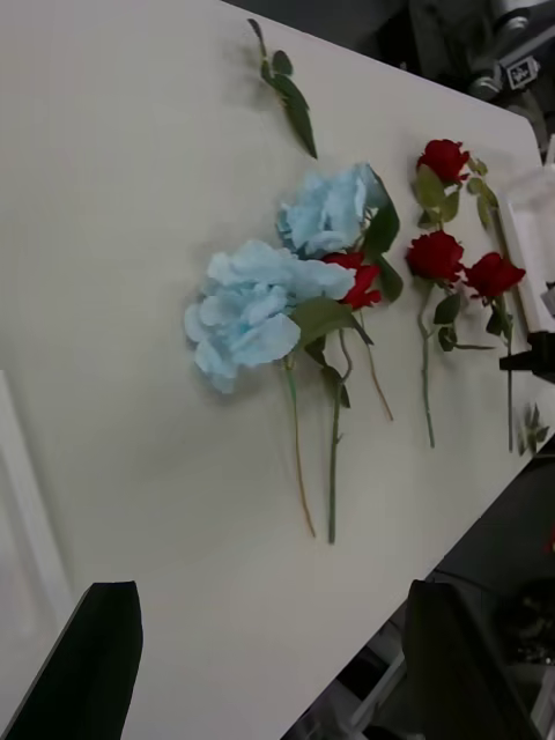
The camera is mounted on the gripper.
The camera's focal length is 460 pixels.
**Question:** please estimate depth for pixel (317, 490)
(Unit: inches) Return JSON.
**Answer:** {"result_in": 18.8}

**Question:** What is the depth value of pixel (525, 68), in inches? Return JSON.
**Answer:** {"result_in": 69.8}

**Question:** Find which of pixel (328, 43) and pixel (330, 202) lies farther from the camera. Return JSON.
**Answer:** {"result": "pixel (328, 43)"}

**Question:** Tell me if pixel (64, 511) is beyond 20 inches from the camera. Return JSON.
**Answer:** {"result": false}

**Question:** Could you work out the distance between pixel (525, 68) and pixel (64, 511), in inches? Return JSON.
**Answer:** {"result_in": 88.8}

**Question:** which is deeper pixel (384, 8) or pixel (354, 97)
Return JSON.
**Answer:** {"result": "pixel (384, 8)"}

**Question:** Please compute the straight-line distance between pixel (354, 97) and pixel (384, 8). (Unit: inches) Return JSON.
**Answer:** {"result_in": 89.0}

